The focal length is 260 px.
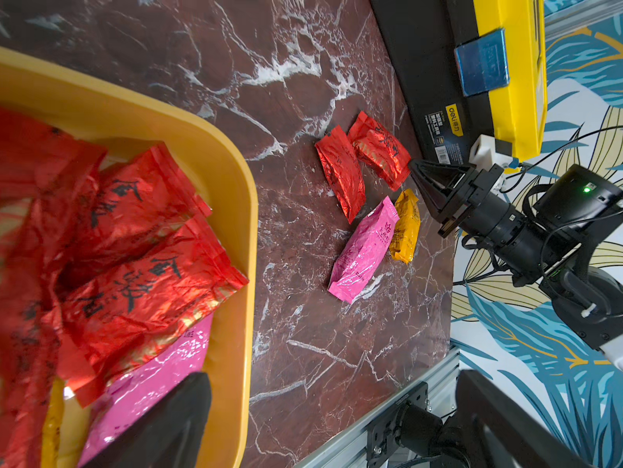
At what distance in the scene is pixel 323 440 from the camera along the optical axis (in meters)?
0.338

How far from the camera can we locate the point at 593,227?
25.2 cm

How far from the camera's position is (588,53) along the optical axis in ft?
1.675

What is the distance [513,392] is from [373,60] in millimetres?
737

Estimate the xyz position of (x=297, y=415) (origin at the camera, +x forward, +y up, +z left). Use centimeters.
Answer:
(30.8, -19.7, 1.5)

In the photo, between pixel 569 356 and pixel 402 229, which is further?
pixel 569 356

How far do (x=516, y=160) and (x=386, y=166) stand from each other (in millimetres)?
226

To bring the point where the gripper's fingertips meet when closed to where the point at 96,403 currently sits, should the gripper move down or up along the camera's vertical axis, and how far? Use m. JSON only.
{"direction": "down", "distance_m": 0.048}

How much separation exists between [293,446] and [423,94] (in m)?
0.498

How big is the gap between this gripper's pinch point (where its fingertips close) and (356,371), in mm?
321

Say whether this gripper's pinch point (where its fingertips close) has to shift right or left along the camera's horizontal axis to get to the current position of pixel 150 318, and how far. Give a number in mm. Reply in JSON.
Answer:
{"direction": "left", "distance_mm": 96}

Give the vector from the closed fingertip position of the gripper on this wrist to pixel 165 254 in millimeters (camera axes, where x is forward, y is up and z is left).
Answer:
(63, 39, 91)

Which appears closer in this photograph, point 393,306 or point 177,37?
point 177,37

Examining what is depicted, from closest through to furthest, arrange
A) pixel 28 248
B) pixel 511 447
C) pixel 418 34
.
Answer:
pixel 511 447
pixel 28 248
pixel 418 34

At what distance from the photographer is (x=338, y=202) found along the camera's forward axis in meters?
0.343

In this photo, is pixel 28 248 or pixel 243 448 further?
pixel 243 448

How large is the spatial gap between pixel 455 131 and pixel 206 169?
407mm

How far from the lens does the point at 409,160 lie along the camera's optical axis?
375 mm

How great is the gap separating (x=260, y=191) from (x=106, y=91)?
0.143 meters

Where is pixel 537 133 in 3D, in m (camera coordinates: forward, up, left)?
(0.370, 0.142, -0.344)

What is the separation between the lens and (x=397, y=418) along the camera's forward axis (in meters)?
0.441

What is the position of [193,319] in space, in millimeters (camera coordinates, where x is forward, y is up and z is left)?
(163, -48, 70)

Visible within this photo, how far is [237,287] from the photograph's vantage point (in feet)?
0.594

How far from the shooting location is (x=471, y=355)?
2.152 ft

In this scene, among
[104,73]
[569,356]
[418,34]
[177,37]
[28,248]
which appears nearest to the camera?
[28,248]

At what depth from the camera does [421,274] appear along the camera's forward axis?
51.5 centimetres

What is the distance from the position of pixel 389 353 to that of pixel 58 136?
1.518 feet
